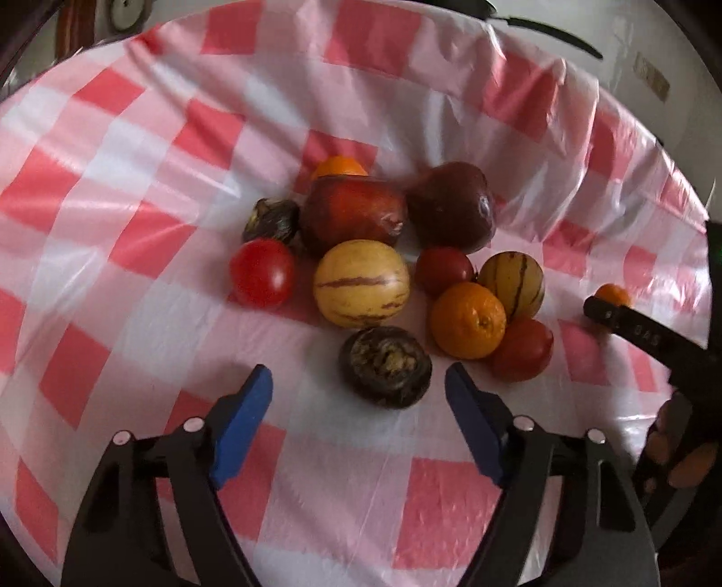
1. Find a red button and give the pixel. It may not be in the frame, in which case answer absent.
absent
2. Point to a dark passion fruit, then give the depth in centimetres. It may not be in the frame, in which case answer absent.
(386, 366), 11 centimetres
